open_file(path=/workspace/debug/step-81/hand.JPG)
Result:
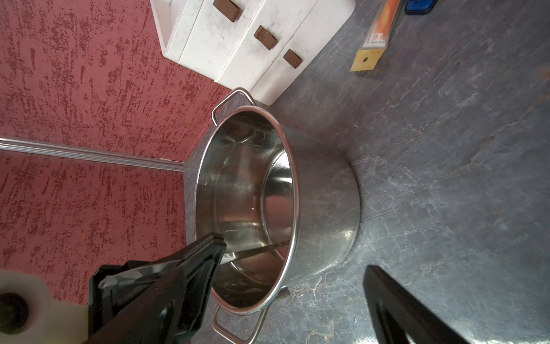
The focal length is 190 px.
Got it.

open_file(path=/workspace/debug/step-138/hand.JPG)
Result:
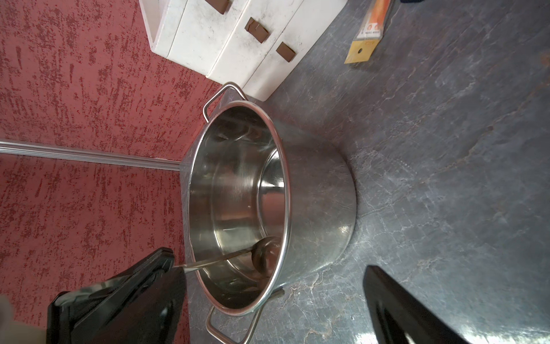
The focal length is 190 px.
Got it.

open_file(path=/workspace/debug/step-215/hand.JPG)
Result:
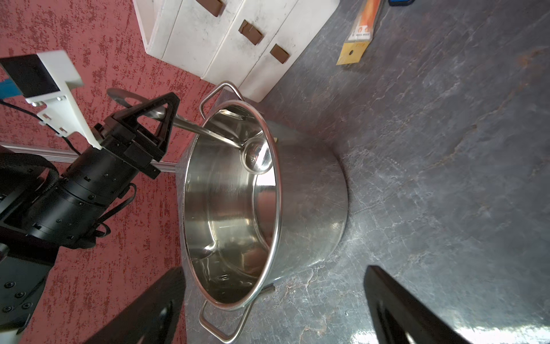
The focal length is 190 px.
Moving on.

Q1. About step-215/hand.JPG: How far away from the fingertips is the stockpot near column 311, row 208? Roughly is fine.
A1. 14cm

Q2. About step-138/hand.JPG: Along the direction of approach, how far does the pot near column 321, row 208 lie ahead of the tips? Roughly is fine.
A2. 12cm

